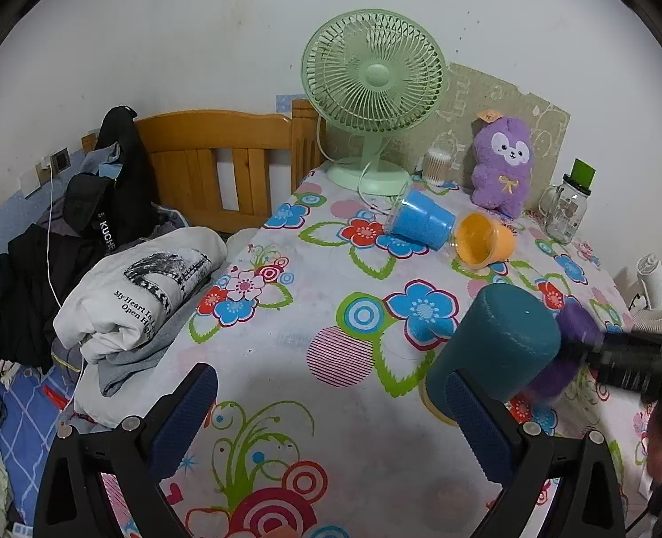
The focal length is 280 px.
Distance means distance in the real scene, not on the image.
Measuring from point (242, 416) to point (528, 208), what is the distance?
72.3cm

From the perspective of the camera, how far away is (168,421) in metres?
0.064

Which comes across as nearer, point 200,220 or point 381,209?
point 381,209

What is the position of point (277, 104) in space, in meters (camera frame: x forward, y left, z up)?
(0.555, 0.123, 0.390)

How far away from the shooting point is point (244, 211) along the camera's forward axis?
2.421 feet

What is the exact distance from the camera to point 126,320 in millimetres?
300

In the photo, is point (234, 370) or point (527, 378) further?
point (234, 370)

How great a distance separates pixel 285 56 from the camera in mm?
476

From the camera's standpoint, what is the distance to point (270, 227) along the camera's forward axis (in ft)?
1.210

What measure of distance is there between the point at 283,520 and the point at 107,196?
76.8 cm

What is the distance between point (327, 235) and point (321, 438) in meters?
0.255

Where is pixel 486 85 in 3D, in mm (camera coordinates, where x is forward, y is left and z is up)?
(419, -330, 400)

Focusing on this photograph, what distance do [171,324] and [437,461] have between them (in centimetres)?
39.5

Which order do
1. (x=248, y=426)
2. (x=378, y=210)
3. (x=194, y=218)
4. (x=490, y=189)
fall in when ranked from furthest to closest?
(x=194, y=218) → (x=490, y=189) → (x=378, y=210) → (x=248, y=426)

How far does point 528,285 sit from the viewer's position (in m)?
0.314

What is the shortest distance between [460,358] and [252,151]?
25.25 inches

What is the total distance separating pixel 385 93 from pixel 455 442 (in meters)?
0.419

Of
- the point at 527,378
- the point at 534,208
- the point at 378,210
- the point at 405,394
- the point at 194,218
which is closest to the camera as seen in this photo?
the point at 527,378

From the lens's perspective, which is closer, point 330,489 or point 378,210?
point 330,489

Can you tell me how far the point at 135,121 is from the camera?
600 millimetres

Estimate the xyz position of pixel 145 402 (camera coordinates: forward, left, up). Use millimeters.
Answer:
(167, 153, -106)

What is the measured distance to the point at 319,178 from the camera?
0.515 m

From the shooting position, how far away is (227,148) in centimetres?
61.8
